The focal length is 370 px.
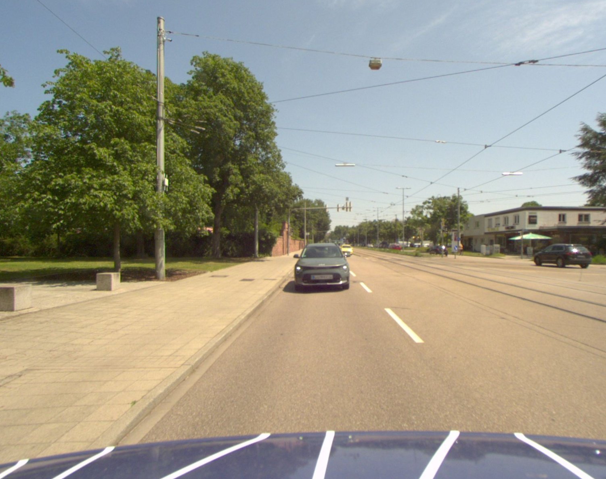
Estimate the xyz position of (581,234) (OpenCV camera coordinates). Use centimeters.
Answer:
(3982, -66, 4943)

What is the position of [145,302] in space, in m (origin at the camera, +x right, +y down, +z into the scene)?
(-4.09, 1.68, 10.00)

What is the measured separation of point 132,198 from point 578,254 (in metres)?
25.1

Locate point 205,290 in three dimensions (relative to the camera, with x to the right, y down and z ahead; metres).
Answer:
(-3.14, 1.70, 12.33)

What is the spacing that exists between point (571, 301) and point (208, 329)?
9369mm

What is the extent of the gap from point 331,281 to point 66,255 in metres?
29.1

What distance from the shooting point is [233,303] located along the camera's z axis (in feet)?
32.4

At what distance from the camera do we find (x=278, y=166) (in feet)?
89.4

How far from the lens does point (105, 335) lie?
265 inches

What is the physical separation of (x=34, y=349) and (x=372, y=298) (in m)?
7.35

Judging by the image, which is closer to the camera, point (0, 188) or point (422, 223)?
point (0, 188)

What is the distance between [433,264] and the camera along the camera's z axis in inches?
985

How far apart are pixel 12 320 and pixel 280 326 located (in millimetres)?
5259

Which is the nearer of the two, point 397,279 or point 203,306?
point 203,306

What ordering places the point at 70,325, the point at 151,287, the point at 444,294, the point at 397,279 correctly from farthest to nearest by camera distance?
the point at 397,279
the point at 151,287
the point at 444,294
the point at 70,325

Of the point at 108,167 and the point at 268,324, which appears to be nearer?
the point at 268,324

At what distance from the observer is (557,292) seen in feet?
36.9

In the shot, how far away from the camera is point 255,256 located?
32649mm

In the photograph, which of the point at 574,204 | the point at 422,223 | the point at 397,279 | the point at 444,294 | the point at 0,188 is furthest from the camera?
the point at 422,223

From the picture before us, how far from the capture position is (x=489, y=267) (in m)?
21.7

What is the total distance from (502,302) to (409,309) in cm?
303

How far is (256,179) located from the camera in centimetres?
2513

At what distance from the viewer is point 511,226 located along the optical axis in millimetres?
54334
